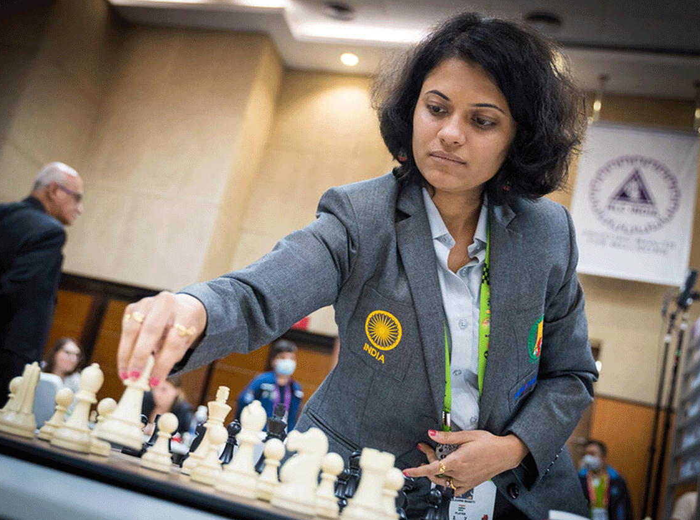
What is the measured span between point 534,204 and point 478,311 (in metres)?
0.27

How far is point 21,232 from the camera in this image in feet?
8.06

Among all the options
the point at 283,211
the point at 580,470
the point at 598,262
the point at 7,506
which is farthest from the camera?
the point at 283,211

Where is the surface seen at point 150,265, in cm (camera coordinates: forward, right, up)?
(722, -215, -6)

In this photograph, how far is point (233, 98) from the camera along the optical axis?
7539mm

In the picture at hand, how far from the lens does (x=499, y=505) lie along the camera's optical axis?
3.57 ft

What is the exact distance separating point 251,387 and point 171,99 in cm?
437

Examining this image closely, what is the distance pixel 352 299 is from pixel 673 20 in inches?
250

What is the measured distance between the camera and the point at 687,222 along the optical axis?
6.40 meters

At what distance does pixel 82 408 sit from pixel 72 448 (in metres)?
0.10

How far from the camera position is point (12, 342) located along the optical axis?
233 cm

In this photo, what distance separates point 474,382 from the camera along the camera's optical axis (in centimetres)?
108

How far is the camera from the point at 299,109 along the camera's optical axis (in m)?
8.03

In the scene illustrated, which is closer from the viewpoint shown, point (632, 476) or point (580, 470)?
point (580, 470)

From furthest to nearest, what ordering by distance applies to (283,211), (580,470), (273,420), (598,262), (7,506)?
(283,211)
(598,262)
(580,470)
(273,420)
(7,506)

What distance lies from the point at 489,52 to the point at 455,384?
1.76 ft

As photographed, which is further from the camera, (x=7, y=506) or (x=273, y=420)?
(x=273, y=420)

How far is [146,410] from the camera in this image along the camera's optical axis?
4246 mm

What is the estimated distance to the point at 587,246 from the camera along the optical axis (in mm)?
6507

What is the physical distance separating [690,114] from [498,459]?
293 inches

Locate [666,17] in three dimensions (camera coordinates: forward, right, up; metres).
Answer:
(6.19, 2.91, 2.24)

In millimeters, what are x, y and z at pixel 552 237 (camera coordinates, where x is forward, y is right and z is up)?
(1185, 358, 39)

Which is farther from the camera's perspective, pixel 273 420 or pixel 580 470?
pixel 580 470
